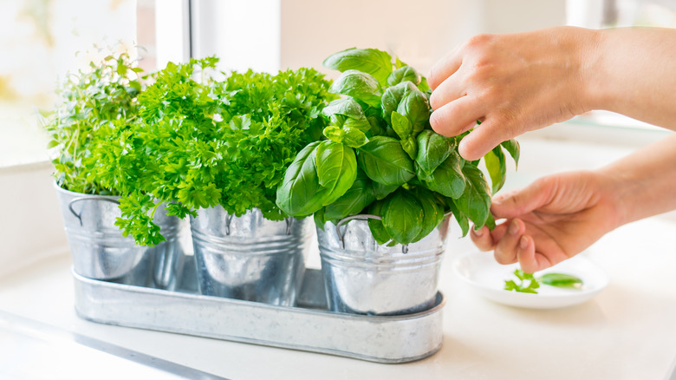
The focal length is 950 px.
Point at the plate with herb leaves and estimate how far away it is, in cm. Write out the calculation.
Position in the image: (530, 285)
Endpoints: (456, 273), (605, 285)
Size in the image = sqrt((605 - 456)^2 + (285 - 273)^2) = 149 px
Actual size: about 16.7 cm
Distance = focal length * actual size / size in the image = 950 * 16.7 / 149 = 106.5 cm
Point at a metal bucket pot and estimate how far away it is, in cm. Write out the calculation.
Position in the image: (378, 269)
Endpoints: (322, 262), (437, 278)
Size in the image = sqrt((437 - 322)^2 + (278 - 262)^2) = 116 px
Actual size: about 10.1 cm
Distance = focal length * actual size / size in the image = 950 * 10.1 / 116 = 82.7 cm
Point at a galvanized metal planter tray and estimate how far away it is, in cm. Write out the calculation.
Position in the image: (265, 318)
Endpoints: (75, 298), (442, 339)
Size in the image = sqrt((442 - 75)^2 + (339 - 298)^2) = 369 px
Actual size: about 33.4 cm
Distance = focal length * actual size / size in the image = 950 * 33.4 / 369 = 86.0 cm
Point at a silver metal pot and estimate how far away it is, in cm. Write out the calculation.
Position in the image: (115, 247)
Endpoints: (61, 212), (179, 273)
Size in the image = sqrt((179 - 61)^2 + (273 - 212)^2) = 133 px
Actual size: about 12.5 cm
Distance = focal length * actual size / size in the image = 950 * 12.5 / 133 = 89.3 cm
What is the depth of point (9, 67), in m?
1.05
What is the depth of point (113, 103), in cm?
90.9
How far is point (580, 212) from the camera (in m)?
1.03
